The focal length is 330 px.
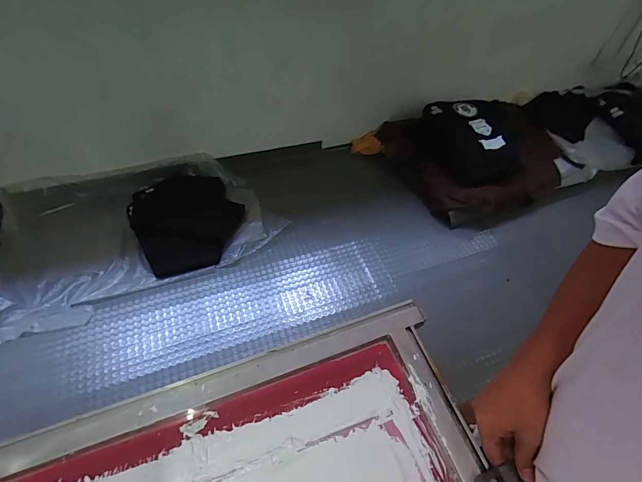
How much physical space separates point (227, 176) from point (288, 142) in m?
0.428

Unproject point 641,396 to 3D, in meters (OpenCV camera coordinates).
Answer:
(0.211, 0.102, 0.220)

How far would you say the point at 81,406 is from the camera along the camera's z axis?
1148mm

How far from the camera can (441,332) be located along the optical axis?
1.434m

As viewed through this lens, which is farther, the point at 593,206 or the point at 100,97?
the point at 593,206

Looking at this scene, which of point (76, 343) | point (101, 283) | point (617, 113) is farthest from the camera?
point (617, 113)

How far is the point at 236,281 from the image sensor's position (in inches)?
58.29

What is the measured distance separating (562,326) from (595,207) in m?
1.871

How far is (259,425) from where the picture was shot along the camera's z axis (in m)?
0.431

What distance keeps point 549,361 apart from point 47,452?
0.569 m

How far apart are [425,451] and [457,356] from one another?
1058 millimetres

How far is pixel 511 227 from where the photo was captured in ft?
5.824

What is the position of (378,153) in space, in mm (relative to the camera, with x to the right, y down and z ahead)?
(340, -516, 1970)

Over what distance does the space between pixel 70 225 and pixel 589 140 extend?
9.462 ft

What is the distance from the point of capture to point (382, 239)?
5.535 ft

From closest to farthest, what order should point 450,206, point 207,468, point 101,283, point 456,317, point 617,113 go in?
point 207,468
point 101,283
point 456,317
point 450,206
point 617,113

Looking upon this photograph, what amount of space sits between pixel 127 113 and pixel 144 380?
3.543 ft

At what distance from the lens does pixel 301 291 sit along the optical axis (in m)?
1.506

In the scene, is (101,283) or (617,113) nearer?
(101,283)

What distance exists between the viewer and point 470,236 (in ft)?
5.783

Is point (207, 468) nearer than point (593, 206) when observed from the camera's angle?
Yes

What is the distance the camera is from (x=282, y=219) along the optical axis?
5.372 feet

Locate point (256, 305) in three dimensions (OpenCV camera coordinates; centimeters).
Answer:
(-27.6, 27.4, 143.4)
